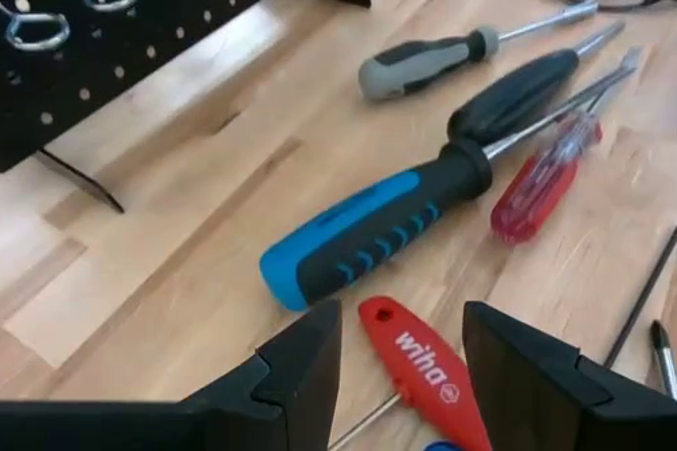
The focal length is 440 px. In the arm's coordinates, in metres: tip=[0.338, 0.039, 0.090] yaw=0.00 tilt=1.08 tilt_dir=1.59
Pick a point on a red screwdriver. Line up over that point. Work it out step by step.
Red screwdriver: pixel (429, 376)
Going straight down, the gripper lands at: (395, 439)
Gap right in the image ~ 0.014 m
Gap up in the image ~ 0.019 m
Image right, in the arm's axes = (cos(yaw), sin(yaw)) = (cos(0.00), sin(0.00)) = (1.000, 0.000)
Image up, in the arm's axes = (-sin(yaw), cos(yaw)) = (0.000, 1.000)
Move = gap right * image right + gap up * image up = 0.014 * (1.000, 0.000) + 0.019 * (0.000, 1.000) = (0.014, 0.019) m
Target = tip + move = (0.338, 0.039) + (0.014, 0.019) = (0.352, 0.058) m
Length of the move = sqrt(0.014**2 + 0.019**2) = 0.024 m
Already lined up (within 0.02 m)? 0.024 >= 0.02, so no
